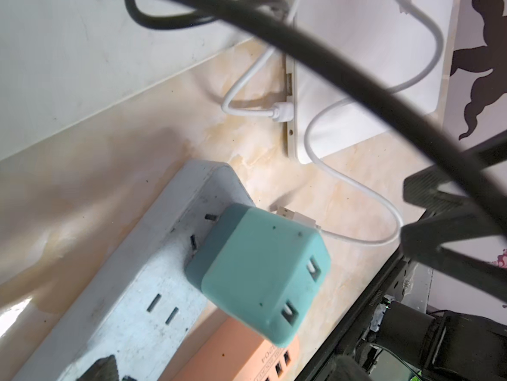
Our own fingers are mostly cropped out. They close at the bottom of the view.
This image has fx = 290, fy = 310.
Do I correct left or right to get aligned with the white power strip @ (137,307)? Left
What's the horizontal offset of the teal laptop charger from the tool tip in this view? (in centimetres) 1.4 cm right
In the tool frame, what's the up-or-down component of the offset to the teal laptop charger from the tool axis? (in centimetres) 2.2 cm up
